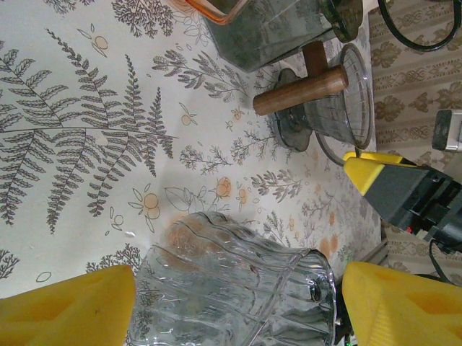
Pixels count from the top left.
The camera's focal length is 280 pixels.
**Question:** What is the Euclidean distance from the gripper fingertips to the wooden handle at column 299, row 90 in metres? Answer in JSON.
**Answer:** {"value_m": 0.176}

